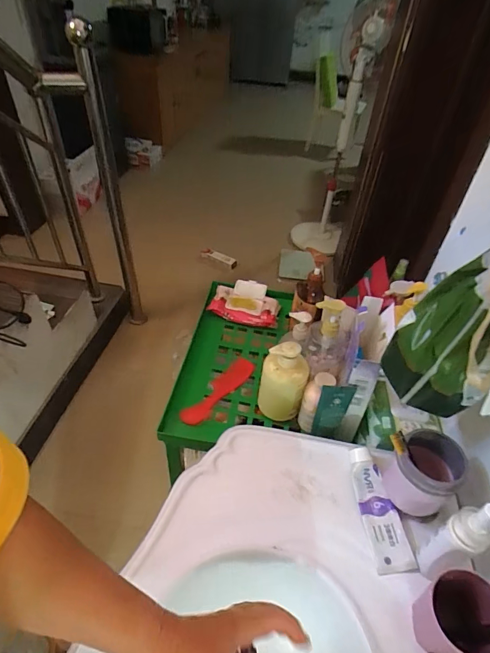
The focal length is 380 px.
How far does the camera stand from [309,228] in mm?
2540

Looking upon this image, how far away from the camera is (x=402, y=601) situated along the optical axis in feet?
1.59

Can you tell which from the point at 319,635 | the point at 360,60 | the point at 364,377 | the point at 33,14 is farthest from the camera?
the point at 33,14

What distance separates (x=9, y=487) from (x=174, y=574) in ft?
0.95

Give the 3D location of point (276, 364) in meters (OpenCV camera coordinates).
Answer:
(0.058, 0.070, 0.696)

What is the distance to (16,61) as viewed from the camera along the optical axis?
1046mm

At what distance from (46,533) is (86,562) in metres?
0.04

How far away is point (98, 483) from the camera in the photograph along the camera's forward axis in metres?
1.43

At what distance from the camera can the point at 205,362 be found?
88.7cm

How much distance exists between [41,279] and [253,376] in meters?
1.30

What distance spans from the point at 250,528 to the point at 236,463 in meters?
0.10

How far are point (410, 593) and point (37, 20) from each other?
9.547 feet

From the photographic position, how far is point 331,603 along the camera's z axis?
1.635ft

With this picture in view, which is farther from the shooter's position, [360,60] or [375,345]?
[360,60]

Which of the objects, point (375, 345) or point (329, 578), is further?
point (375, 345)

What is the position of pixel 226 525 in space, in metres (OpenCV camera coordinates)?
(-0.027, 0.285, 0.540)

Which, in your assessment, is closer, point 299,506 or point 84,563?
point 84,563

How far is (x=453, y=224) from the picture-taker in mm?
703

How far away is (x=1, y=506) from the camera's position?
0.30m

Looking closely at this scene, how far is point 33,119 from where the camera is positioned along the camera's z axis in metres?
1.67

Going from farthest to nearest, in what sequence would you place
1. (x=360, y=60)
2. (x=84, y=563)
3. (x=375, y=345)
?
(x=360, y=60) → (x=375, y=345) → (x=84, y=563)

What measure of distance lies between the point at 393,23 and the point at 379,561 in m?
1.86

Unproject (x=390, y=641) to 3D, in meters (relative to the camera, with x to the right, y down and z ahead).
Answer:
(0.180, 0.388, 0.465)
